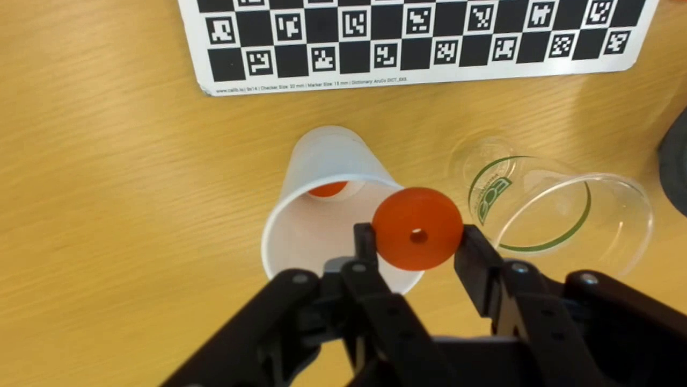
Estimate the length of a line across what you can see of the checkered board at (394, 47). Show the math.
True size ≈ 29.9 cm
Edges: (189, 47), (640, 47)
Apparent size = 640 - 189 = 451 px
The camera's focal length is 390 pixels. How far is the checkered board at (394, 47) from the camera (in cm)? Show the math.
Depth = focal length · true size / apparent size = 390 · 29.9 / 451 = 25.9 cm
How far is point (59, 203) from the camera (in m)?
0.286
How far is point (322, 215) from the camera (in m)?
0.289
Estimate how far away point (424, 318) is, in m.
0.396
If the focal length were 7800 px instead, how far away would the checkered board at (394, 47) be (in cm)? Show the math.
Depth = focal length · true size / apparent size = 7800 · 29.9 / 451 = 517.1 cm
